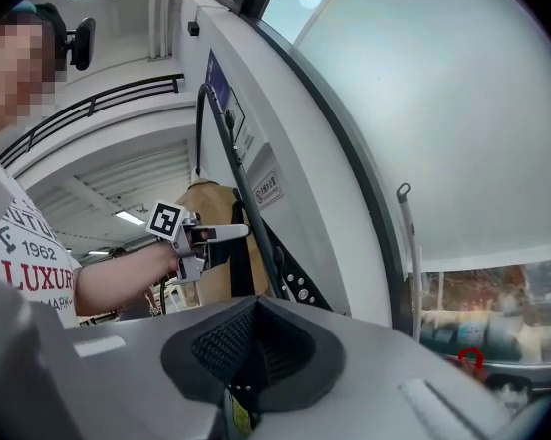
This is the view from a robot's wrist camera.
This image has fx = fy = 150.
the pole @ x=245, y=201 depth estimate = 287 millimetres.
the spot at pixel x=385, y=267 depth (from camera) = 541 millimetres.
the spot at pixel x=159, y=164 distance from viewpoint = 2062 millimetres.
